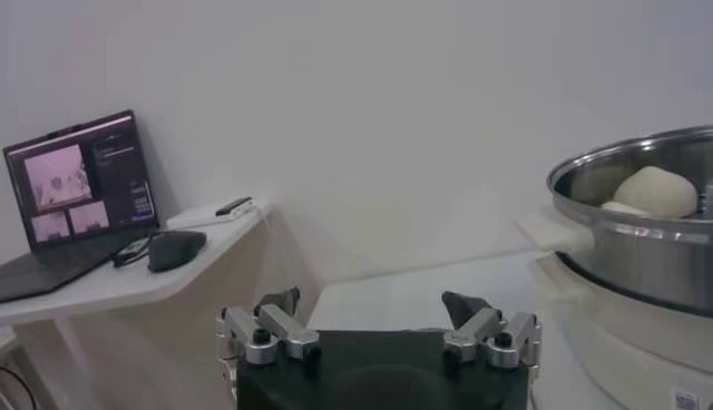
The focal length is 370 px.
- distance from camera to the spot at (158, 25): 70.6 centimeters.
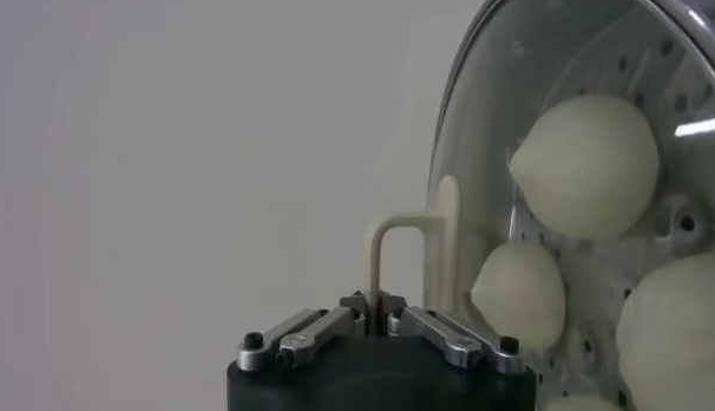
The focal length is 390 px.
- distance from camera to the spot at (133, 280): 49.6 centimeters.
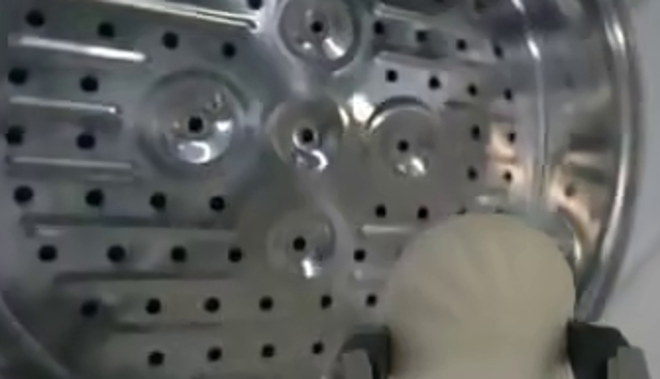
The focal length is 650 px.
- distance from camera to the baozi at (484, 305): 21.7 centimeters.
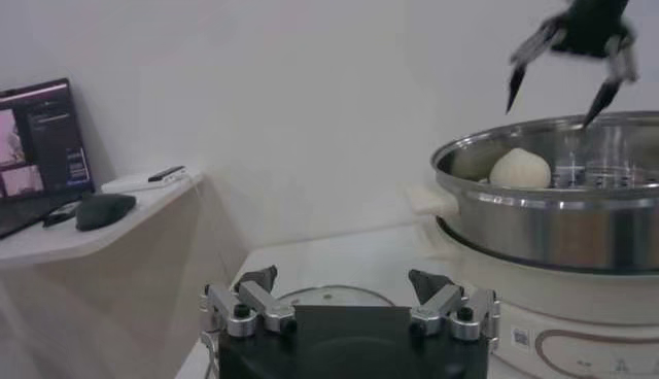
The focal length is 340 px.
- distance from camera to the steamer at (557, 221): 28.0 centimeters.
